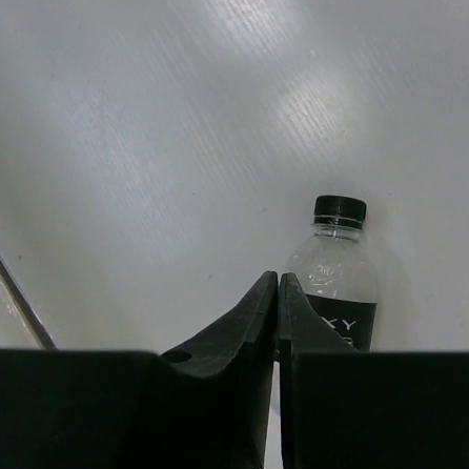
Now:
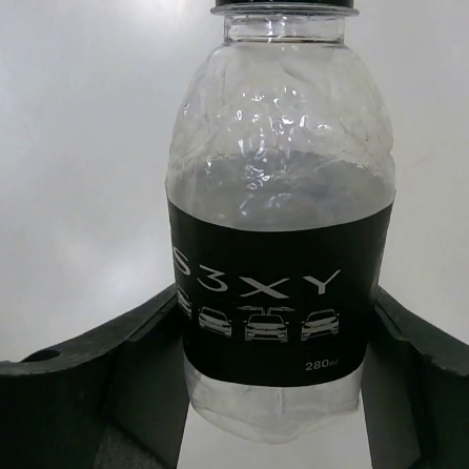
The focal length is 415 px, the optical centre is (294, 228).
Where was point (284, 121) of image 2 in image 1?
moved
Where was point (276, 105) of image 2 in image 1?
moved
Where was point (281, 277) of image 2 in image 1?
moved
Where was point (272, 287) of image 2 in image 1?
moved
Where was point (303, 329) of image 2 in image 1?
moved
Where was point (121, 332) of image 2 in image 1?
on the gripper
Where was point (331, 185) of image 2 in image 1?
moved
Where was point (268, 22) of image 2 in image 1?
moved
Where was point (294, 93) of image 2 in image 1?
moved
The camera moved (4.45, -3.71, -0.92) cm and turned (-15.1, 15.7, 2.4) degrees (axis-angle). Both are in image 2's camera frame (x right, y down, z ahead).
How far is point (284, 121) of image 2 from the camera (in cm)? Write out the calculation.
Match in image 1: it moved, so can't triangulate
Depth ≈ 8.7 cm
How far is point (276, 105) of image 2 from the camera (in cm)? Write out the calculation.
Match in image 1: it moved, so can't triangulate
Depth ≈ 8.7 cm
